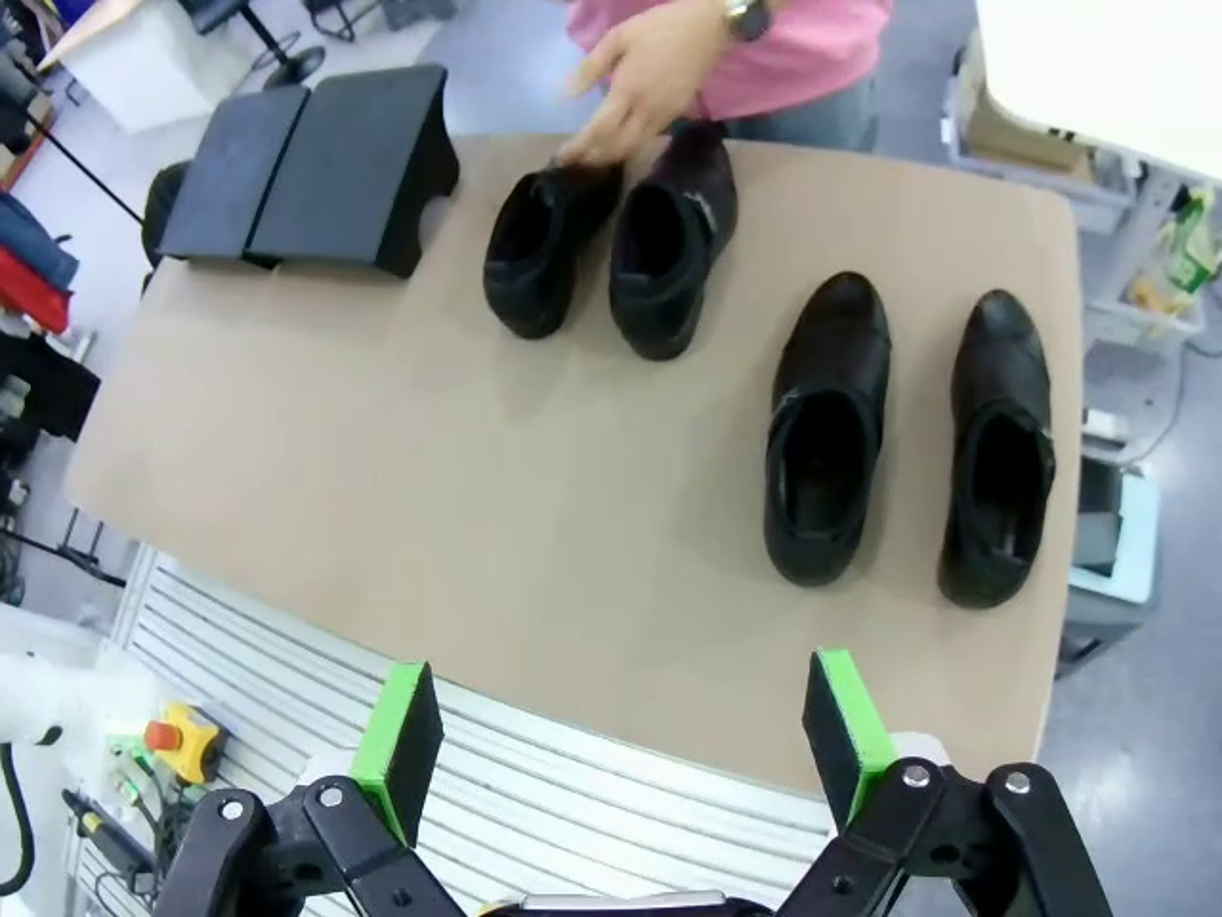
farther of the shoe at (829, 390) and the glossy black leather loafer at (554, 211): the glossy black leather loafer
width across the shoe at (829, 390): 79 mm
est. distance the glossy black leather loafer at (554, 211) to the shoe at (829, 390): 288 mm
